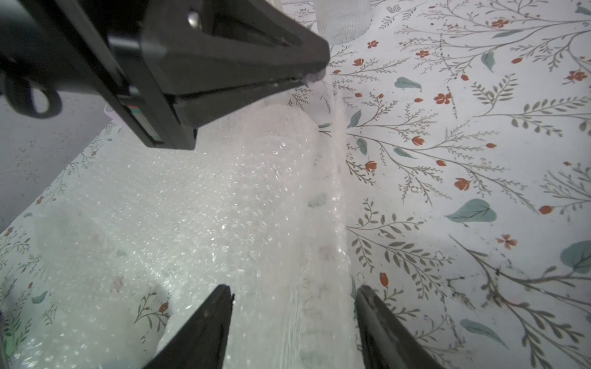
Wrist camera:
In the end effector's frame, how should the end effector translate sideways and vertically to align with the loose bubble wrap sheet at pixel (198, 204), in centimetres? It's 12.5 centimetres to the left and 5.7 centimetres down.
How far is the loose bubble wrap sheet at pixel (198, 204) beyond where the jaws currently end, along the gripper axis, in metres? Close to 0.162 metres.
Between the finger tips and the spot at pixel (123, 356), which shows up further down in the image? In the image, the spot at pixel (123, 356) appears further down.
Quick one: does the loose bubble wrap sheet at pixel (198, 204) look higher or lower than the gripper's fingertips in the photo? The loose bubble wrap sheet at pixel (198, 204) is higher in the photo.
